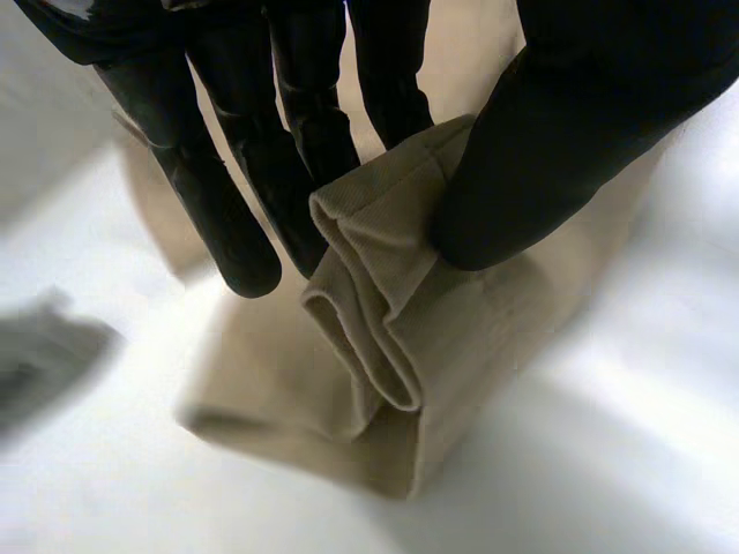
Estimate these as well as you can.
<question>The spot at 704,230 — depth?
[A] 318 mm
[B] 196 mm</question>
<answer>[B]</answer>
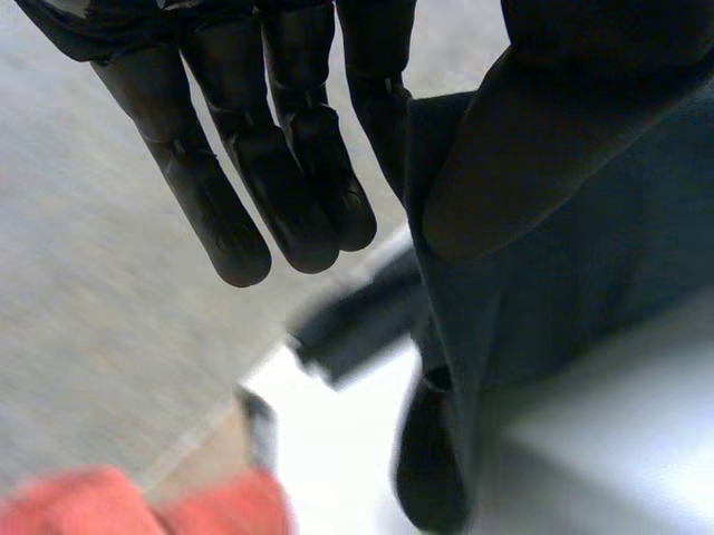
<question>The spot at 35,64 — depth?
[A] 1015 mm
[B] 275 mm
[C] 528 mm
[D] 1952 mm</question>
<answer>[C]</answer>
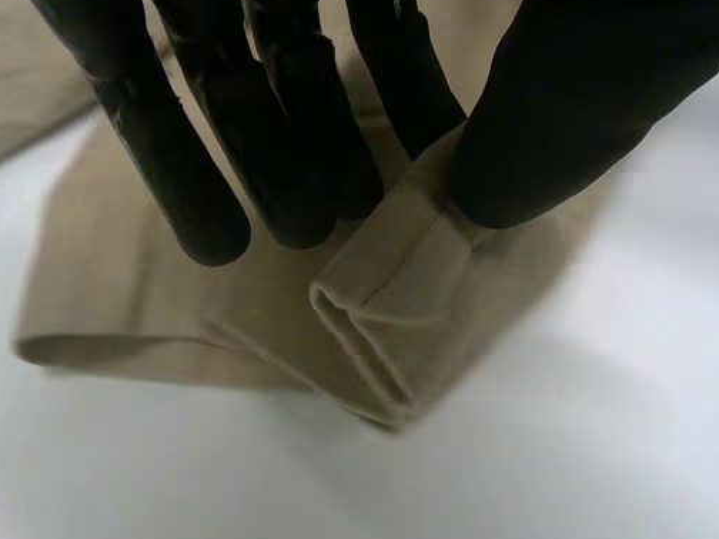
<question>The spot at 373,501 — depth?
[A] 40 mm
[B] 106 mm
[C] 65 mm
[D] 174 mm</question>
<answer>[D]</answer>
